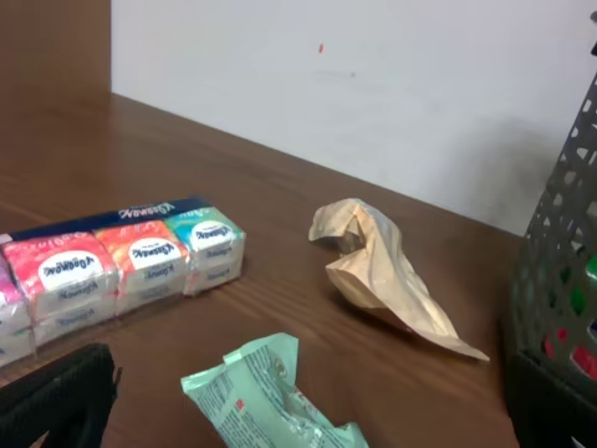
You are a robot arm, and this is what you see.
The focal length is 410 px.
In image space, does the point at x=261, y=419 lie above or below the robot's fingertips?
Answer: below
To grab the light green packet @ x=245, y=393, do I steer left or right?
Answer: left
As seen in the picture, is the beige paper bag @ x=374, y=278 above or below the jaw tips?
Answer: above
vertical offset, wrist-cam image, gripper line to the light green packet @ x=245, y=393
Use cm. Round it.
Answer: 12 centimeters down
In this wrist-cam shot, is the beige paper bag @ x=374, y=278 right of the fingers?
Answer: yes
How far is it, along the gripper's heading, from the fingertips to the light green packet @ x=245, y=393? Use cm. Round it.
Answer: 10 centimeters
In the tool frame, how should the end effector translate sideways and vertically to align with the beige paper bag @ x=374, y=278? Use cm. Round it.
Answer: 6 centimeters right, 12 centimeters down
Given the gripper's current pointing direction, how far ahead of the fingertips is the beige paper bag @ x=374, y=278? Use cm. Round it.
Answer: 22 centimeters
